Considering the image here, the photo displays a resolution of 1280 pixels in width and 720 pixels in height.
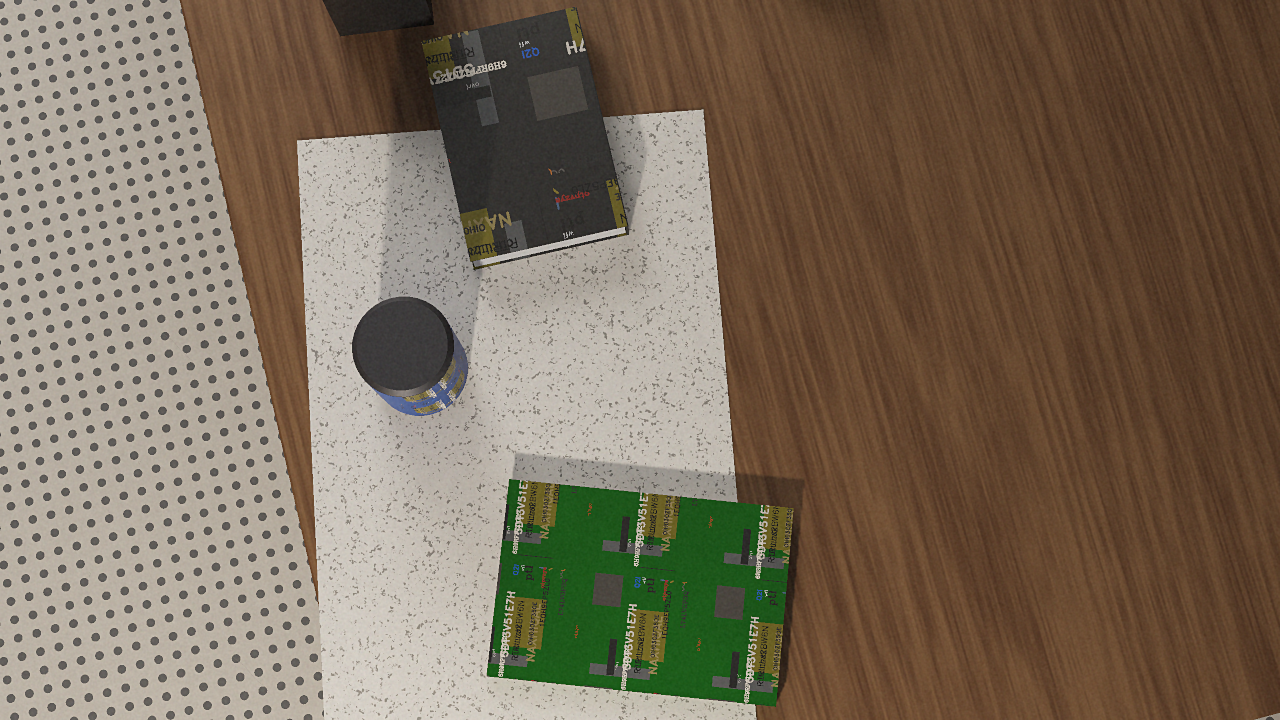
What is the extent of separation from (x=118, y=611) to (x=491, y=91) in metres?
0.91

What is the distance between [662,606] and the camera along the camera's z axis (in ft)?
4.39

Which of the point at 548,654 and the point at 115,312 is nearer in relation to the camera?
the point at 548,654

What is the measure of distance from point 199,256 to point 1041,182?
3.469 feet

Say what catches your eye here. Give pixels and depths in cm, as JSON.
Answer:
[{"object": "can", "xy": [410, 356], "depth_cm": 127.2}]

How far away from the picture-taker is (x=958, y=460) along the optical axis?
136.9 cm

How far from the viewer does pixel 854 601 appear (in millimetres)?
1351

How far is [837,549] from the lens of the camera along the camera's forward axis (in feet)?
4.45

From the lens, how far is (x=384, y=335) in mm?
1274

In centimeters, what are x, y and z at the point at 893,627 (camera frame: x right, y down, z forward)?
(19.4, 20.4, 134.8)

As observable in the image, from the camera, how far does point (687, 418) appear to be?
4.508 feet

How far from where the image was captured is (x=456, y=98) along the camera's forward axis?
1.39 m

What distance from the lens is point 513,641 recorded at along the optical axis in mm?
1335

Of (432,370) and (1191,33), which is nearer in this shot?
(432,370)

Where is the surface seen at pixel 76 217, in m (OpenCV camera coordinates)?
(-0.660, -0.167, 2.064)

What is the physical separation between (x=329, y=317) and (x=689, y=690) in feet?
1.32

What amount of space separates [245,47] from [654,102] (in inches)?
13.16
